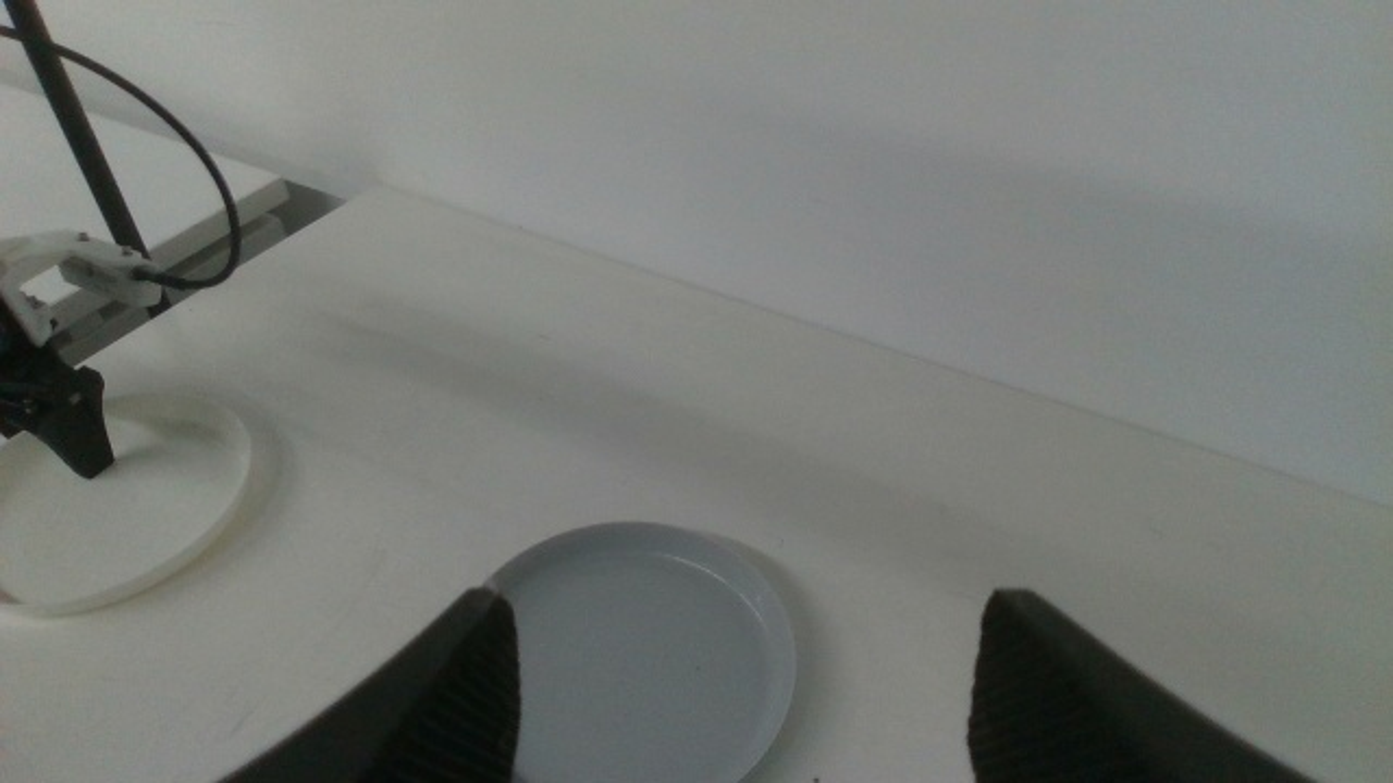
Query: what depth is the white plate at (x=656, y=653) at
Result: About 528 millimeters from the camera.
